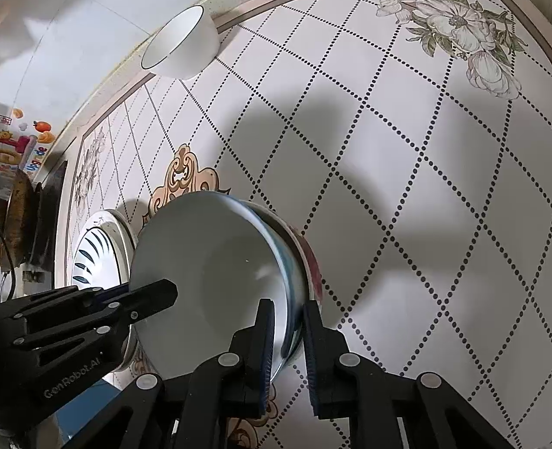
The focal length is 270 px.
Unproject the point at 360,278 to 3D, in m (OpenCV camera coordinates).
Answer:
(0.057, 0.036, 0.171)

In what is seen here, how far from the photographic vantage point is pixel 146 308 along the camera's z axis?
0.14 m

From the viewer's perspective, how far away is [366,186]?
180 mm

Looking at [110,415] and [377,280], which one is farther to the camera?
[377,280]

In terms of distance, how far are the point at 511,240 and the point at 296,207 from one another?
161mm

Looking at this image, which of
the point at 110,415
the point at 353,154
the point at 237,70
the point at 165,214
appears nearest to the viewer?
the point at 110,415

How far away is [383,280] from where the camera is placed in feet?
0.54

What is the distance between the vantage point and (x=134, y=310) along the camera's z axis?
130mm

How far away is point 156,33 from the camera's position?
334mm

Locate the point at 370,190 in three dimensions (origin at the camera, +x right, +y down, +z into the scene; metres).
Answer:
(0.066, -0.025, 0.177)

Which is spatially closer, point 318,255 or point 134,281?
point 134,281

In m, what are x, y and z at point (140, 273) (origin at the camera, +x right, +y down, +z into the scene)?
(-0.087, 0.030, 0.153)

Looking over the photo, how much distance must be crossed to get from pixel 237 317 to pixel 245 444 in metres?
0.14

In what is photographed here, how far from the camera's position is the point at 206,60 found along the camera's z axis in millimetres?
288

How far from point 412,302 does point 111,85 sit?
611mm

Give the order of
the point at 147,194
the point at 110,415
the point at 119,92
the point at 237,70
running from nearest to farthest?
the point at 110,415 → the point at 237,70 → the point at 147,194 → the point at 119,92

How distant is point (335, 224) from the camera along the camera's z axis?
0.19 meters

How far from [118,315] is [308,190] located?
154 millimetres

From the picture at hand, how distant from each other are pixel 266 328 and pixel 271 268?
2.90 inches

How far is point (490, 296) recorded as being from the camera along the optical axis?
126mm

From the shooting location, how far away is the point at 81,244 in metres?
0.30

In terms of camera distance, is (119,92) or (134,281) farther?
(119,92)

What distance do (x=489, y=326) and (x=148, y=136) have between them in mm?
422
